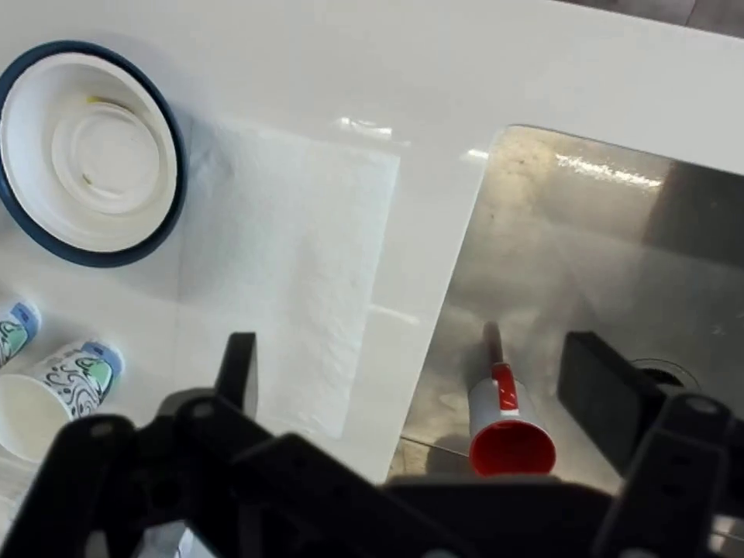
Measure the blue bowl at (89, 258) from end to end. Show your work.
Real span ≈ 18.0 cm
Edge pixels: (20, 55), (151, 252)
Apparent span = √((151 - 20)² + (252 - 55)²) = 237 px
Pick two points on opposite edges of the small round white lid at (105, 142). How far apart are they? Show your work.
Real span ≈ 9.7 cm
Edge pixels: (105, 102), (105, 214)
Apparent span = 214 - 102 = 112 px
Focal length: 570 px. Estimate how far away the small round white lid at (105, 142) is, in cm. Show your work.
Depth = focal length × real span / apparent span = 570 × 9.7 / 112 = 49.4 cm
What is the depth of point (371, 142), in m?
0.466
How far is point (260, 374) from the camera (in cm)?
56.2
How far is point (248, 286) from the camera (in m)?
0.532
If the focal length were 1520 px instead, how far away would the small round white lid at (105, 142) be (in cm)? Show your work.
Depth = focal length × real span / apparent span = 1520 × 9.7 / 112 = 131.6 cm
